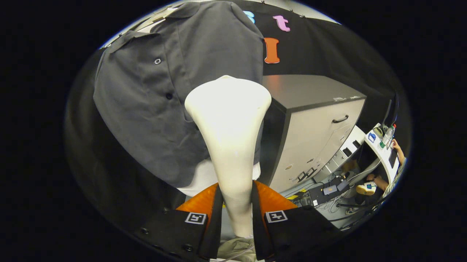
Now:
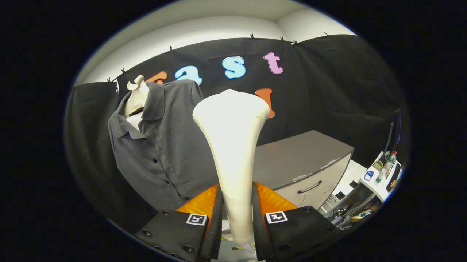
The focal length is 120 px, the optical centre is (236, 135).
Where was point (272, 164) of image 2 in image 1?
[304, 89]
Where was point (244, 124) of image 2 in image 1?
moved
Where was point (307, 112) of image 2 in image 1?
[310, 70]
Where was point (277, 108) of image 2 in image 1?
[282, 56]
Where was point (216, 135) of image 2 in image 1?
moved
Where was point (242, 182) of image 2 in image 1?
moved
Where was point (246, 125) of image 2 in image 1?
moved
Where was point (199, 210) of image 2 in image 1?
on the gripper
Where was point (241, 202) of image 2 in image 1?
moved
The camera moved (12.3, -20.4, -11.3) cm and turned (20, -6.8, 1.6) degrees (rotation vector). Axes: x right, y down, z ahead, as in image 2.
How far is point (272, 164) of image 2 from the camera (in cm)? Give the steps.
Match in image 1: (304, 89)
Lens distortion: too large to triangulate
Depth ~ 46.4 cm
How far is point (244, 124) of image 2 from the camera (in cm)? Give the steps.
Match in image 1: it moved, so can't triangulate
Depth ~ 11.9 cm
